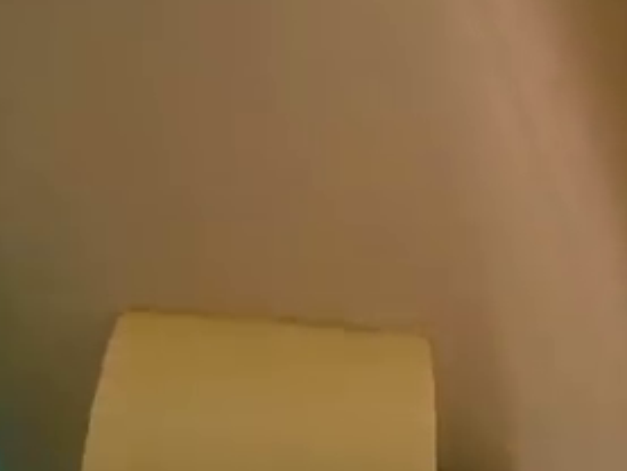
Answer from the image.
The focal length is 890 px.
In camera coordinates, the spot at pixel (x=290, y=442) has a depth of 3.1 inches.
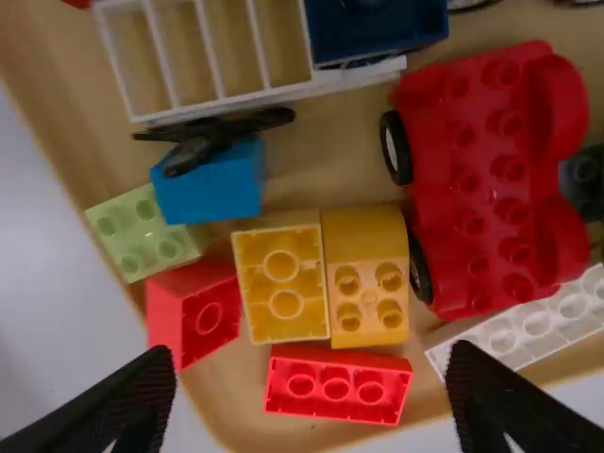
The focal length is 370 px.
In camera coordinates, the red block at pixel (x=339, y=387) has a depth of 6.8 inches.
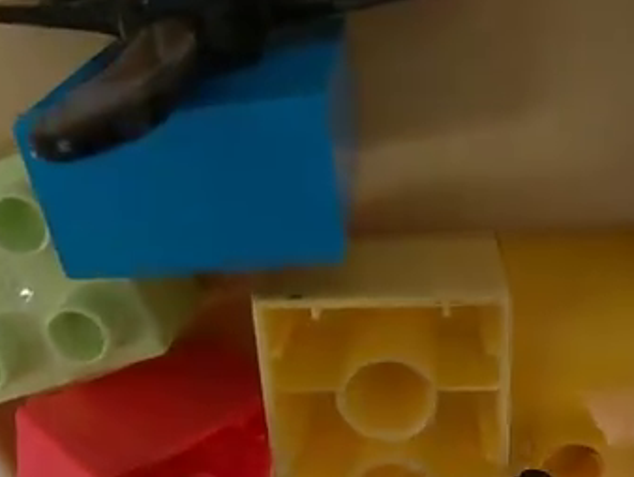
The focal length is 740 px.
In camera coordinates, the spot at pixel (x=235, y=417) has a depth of 4.1 inches.
